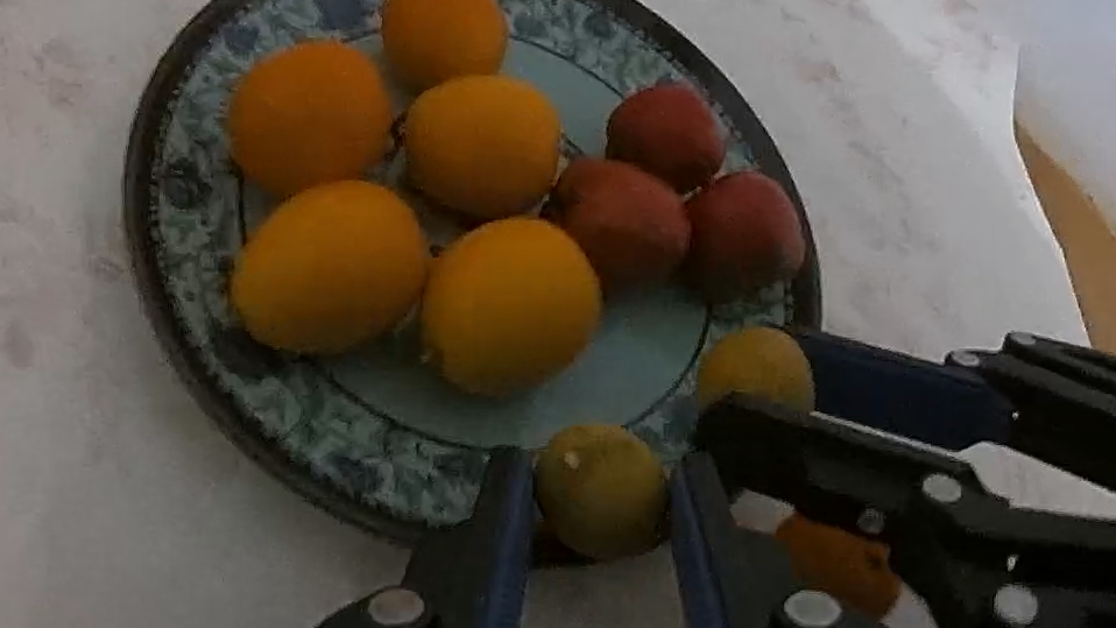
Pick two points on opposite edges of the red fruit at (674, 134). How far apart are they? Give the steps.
Real size ≈ 3.0 cm
Opposite edges: (618, 106), (723, 159)
Size in the image = √((723 − 618)² + (159 − 106)²) = 118 px
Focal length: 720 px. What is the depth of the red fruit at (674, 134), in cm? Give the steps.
Depth = focal length × real size ÷ size in the image = 720 × 3.0 ÷ 118 = 18.3 cm
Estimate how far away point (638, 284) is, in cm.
16.5
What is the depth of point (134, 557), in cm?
10.6
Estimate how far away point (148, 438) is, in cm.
11.7
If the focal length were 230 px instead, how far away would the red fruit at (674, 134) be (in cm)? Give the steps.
Depth = focal length × real size ÷ size in the image = 230 × 3.0 ÷ 118 = 5.8 cm
